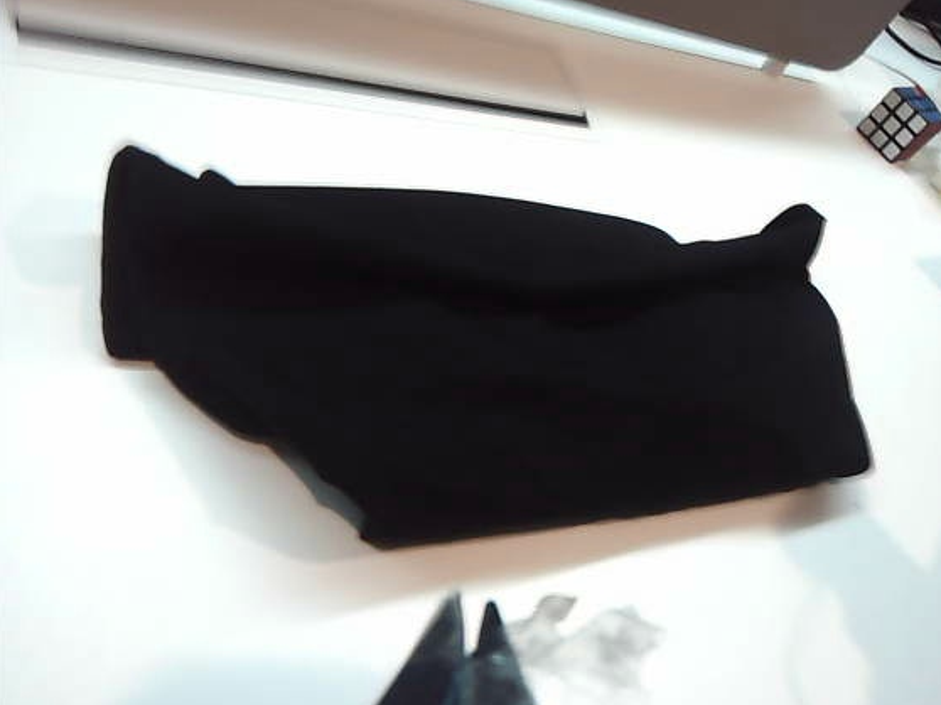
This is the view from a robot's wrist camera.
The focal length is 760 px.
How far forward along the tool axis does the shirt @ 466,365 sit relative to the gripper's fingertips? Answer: The shirt @ 466,365: 242 millimeters.
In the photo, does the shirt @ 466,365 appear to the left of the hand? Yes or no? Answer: yes
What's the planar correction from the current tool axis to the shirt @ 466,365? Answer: You'd move 31 millimeters left and 114 millimeters down.
